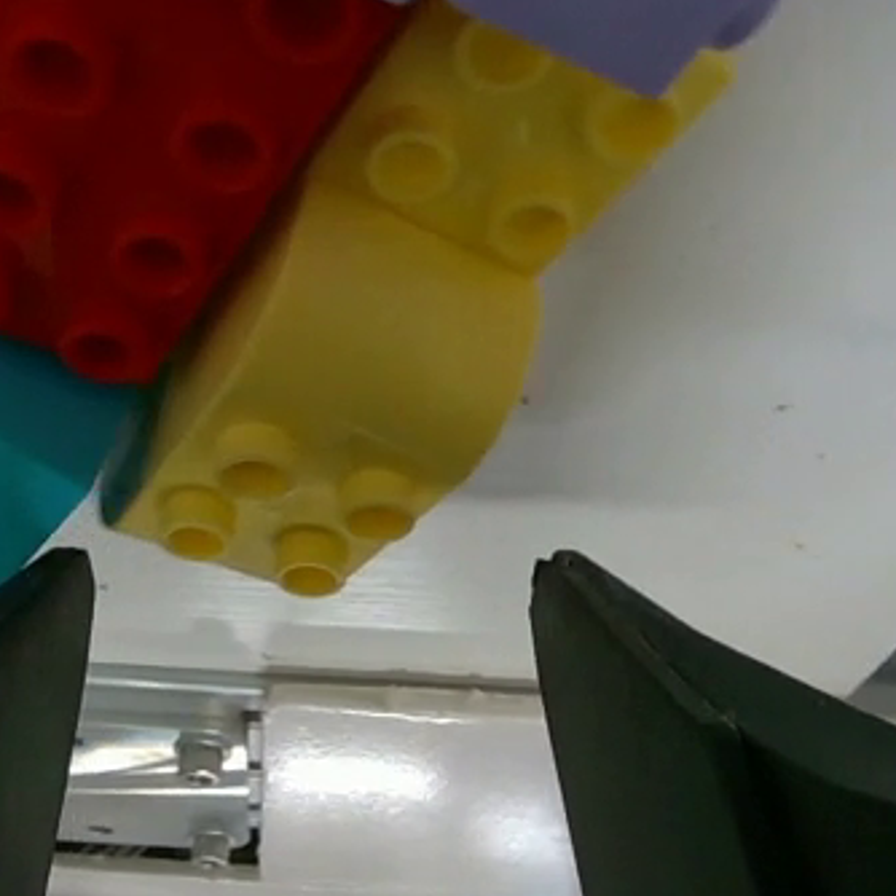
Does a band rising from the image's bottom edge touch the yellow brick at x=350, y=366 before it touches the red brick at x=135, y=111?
yes
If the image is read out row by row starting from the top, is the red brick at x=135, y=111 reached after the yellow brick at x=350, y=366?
no
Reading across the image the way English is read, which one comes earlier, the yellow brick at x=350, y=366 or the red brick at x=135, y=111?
the red brick
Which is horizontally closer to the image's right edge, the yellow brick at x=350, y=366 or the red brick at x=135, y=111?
the yellow brick
